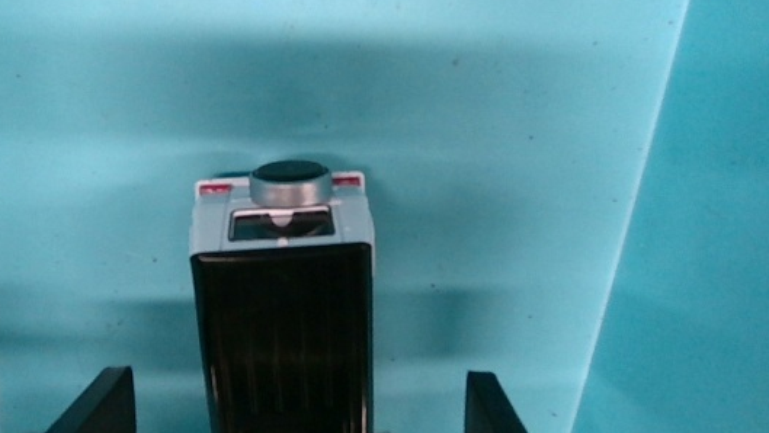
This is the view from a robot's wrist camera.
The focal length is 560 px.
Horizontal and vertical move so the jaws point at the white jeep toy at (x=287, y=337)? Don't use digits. Left: three millimetres / up: twenty-three millimetres.
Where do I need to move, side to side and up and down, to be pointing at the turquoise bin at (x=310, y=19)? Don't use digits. Right: two millimetres / up: one hundred six millimetres.
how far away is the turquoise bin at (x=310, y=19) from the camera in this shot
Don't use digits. One hundred sixty-four millimetres.
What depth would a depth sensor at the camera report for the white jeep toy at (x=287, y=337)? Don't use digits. One hundred forty millimetres.
